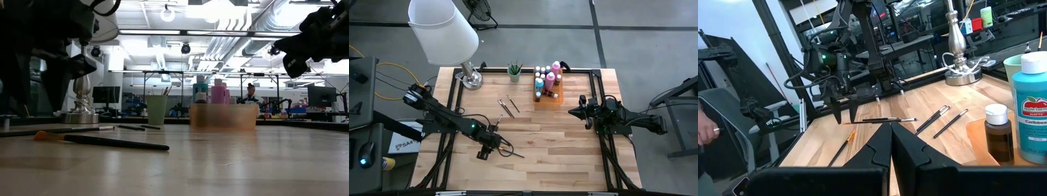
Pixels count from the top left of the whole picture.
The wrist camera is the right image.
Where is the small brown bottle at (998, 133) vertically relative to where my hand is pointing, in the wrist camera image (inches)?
down: 3.2
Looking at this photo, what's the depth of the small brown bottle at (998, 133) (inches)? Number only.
9.9
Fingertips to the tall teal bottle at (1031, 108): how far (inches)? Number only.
9.1
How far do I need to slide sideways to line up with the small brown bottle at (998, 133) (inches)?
right: 6.5
